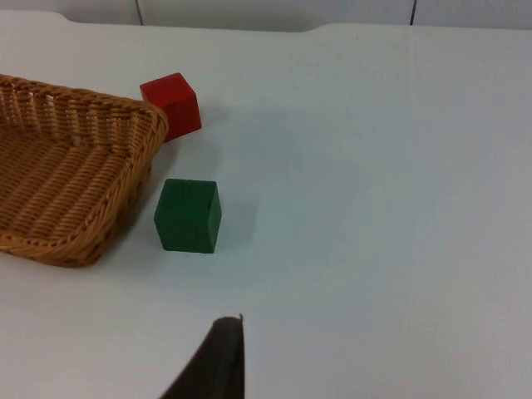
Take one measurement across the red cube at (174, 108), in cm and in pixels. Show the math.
True size ≈ 6.7 cm
Endpoints: (162, 77), (184, 134)
Apparent size = √((184 - 162)² + (134 - 77)²) = 61 px
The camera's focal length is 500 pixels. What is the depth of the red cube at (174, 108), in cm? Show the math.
Depth = focal length × true size / apparent size = 500 × 6.7 / 61 = 54.9 cm
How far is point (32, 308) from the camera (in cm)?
44.7
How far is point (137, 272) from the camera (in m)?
0.47
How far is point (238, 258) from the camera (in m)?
0.47
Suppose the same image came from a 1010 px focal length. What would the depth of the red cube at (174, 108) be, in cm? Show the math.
Depth = focal length × true size / apparent size = 1010 × 6.7 / 61 = 110.9 cm
